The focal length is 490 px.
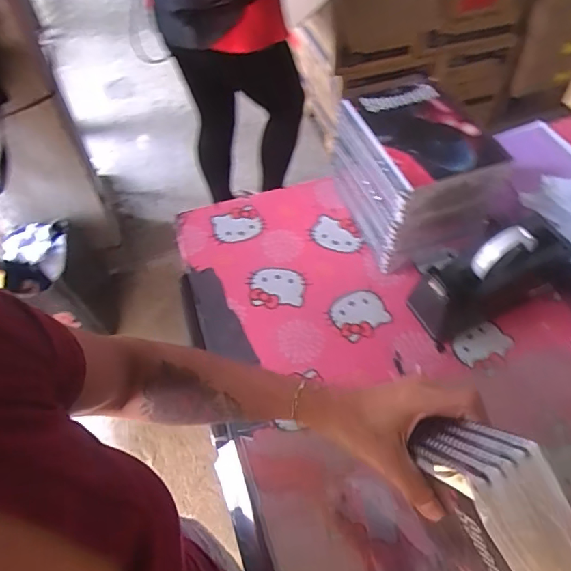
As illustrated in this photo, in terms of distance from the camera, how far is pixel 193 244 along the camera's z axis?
2.631 feet

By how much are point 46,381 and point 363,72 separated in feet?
6.46

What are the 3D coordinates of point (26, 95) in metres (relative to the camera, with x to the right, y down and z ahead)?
(-0.699, -0.514, 1.336)

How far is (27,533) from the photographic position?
0.23m

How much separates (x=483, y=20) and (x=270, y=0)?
1194 mm

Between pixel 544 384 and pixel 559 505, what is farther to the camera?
pixel 544 384

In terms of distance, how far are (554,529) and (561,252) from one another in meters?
0.42

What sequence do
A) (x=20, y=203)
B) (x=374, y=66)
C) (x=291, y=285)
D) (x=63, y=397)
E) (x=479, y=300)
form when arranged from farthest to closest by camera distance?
(x=374, y=66) > (x=20, y=203) > (x=291, y=285) > (x=479, y=300) > (x=63, y=397)

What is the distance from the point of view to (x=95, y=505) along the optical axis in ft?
0.86

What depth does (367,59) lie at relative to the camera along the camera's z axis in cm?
194.4

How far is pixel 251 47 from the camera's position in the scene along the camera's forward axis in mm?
1289

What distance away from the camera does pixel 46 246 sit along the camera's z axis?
1588 millimetres

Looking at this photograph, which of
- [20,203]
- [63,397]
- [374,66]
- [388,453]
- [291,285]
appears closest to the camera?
[63,397]

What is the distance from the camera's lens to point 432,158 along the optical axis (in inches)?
25.35

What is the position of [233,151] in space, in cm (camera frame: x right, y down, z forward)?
(-23.6, -61.1, 226.1)

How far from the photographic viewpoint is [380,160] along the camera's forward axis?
64.8 centimetres

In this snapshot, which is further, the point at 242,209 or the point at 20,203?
the point at 20,203

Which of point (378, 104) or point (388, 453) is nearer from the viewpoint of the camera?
point (388, 453)

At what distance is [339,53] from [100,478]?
1963 mm

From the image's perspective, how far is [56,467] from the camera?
0.25 meters

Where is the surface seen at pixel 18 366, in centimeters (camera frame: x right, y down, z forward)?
(-14.2, 4.3, 26.3)

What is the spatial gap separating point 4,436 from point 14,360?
0.04m

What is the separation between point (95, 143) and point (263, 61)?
1.35 metres
